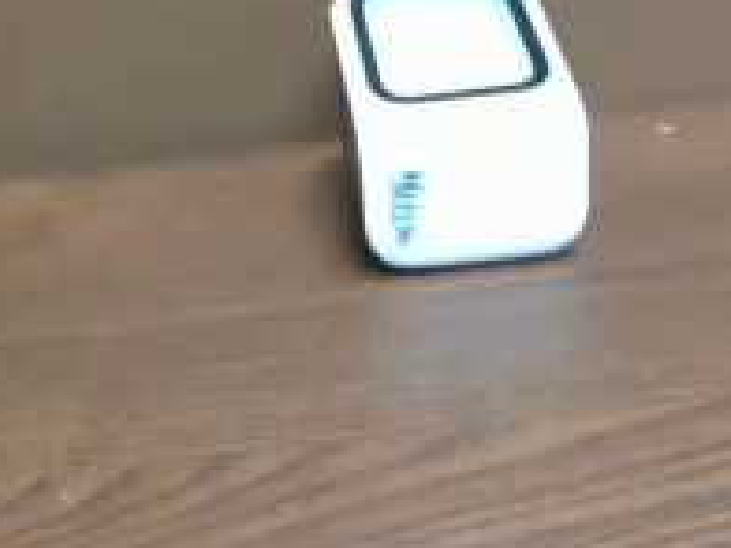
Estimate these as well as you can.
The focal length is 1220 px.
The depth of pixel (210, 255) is 52.4 cm.
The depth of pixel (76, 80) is 60.8 cm.
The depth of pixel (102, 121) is 62.0 cm.
